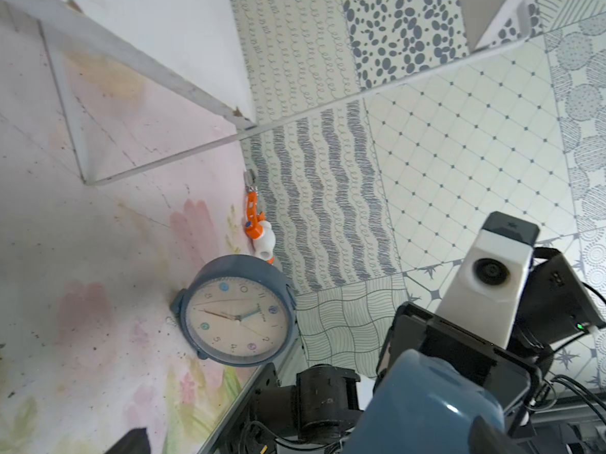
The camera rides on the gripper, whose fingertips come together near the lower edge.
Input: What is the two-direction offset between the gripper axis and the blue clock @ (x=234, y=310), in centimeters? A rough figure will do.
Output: 8 cm to the left and 14 cm down.
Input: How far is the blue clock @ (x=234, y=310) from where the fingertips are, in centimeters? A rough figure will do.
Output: Approximately 30 cm.
